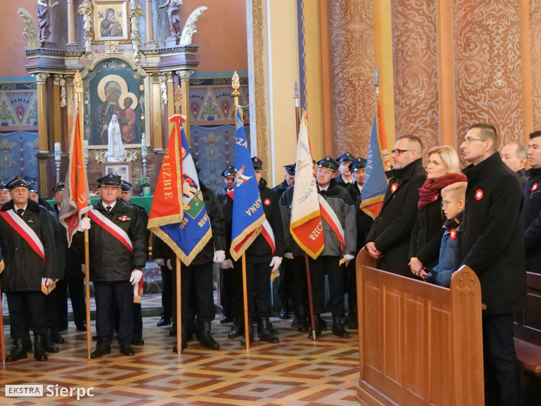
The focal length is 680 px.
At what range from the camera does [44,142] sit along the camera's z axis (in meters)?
15.4

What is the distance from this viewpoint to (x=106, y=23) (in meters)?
15.9

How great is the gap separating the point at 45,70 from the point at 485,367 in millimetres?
13684

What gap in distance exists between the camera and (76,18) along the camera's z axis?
624 inches

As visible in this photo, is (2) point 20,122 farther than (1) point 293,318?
Yes

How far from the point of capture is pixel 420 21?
621 cm

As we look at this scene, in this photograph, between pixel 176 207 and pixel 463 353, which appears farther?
pixel 176 207

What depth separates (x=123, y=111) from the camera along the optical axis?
627 inches

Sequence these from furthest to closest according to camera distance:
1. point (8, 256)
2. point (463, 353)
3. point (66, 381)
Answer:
point (8, 256), point (66, 381), point (463, 353)

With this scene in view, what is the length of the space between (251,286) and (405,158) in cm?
281

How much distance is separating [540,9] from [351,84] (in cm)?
269

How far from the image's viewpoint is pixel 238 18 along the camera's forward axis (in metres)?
16.5

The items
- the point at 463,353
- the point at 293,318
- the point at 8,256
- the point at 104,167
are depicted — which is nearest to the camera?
the point at 463,353

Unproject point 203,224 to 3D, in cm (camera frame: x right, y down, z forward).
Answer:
(-69, 22, 696)

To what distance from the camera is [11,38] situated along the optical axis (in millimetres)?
16062

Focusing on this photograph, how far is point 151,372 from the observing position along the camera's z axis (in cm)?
599

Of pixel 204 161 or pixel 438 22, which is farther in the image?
pixel 204 161

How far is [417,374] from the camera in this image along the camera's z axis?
3.96m

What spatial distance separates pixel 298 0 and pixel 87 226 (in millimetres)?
5128

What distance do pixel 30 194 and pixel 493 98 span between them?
5.34 metres

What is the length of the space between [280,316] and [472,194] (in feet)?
16.8

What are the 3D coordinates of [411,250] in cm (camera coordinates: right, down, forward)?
(100, 34, 483)

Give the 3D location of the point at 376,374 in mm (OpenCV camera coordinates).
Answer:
(725, 1163, 4621)
